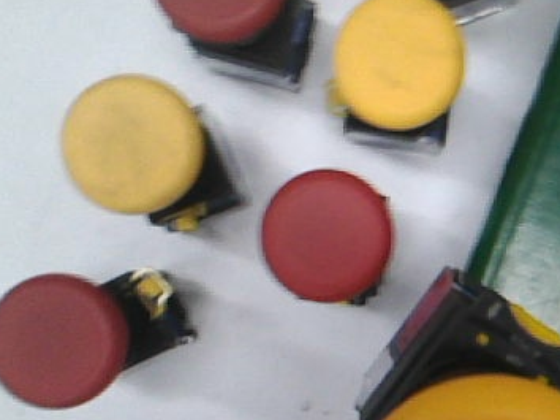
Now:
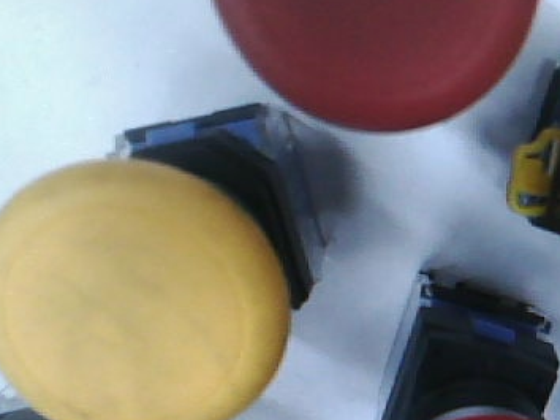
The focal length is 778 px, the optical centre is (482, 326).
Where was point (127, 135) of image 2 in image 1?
hidden
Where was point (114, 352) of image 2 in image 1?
[117, 158]
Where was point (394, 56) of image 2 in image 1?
[219, 1]
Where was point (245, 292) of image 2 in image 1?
[173, 119]
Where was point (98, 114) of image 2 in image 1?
hidden
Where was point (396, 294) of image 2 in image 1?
hidden
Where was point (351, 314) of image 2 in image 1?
hidden
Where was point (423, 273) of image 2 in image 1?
hidden
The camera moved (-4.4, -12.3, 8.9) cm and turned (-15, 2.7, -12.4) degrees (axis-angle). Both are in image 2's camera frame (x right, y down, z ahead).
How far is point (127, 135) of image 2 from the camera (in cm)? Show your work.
In image 1: hidden, so can't triangulate
Estimated depth ≈ 14.5 cm
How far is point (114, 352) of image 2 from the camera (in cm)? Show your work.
In image 1: (117, 158)
Lens distortion: small
With the camera's turn undone = (117, 158) rotated by (15, -2.7, 12.4) degrees = (101, -173)
Parallax in y = -173 − 352 = -525 px
Pixels from centre = -173 − 326 = -499 px
Depth = (focal length × move down − pixels from centre × move ahead) ÷ parallax = (778 × (-12.3) − (-499) × 8.9) ÷ (-525) = (-9569.4 − (-4441.1)) ÷ (-525) = -5128.3 ÷ (-525) = 9.8 cm
